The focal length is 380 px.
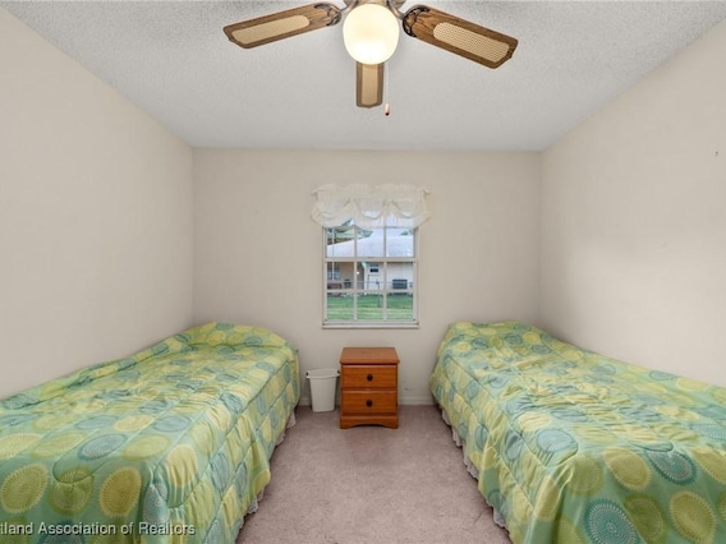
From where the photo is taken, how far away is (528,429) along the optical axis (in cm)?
170

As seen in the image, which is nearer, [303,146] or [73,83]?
[73,83]

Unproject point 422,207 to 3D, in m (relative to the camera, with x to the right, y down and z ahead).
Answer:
(0.56, -0.61, 3.60)

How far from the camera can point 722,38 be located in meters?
1.73

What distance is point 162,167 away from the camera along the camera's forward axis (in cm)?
313

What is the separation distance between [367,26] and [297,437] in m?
2.75

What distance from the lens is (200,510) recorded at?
145cm

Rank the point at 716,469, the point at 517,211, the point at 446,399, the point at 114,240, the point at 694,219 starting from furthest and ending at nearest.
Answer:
the point at 517,211 → the point at 446,399 → the point at 114,240 → the point at 694,219 → the point at 716,469

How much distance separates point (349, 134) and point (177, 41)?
1.53 m

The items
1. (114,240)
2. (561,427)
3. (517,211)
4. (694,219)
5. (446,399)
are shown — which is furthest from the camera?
(517,211)

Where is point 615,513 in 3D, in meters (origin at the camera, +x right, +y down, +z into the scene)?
(0.83, 0.80, 1.24)

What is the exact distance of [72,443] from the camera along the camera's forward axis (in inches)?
55.6

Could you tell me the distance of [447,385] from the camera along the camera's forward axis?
3.06m

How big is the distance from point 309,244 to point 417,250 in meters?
1.02

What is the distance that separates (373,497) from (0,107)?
264 cm

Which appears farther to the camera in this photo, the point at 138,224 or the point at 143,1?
the point at 138,224

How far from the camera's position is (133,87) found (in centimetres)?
244

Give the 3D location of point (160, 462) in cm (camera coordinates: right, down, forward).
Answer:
(-70, 66, 134)

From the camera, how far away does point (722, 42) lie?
174 cm

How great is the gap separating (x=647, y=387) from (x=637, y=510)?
1.06m

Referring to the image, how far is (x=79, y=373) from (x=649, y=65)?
3581 millimetres

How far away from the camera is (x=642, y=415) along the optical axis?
169cm
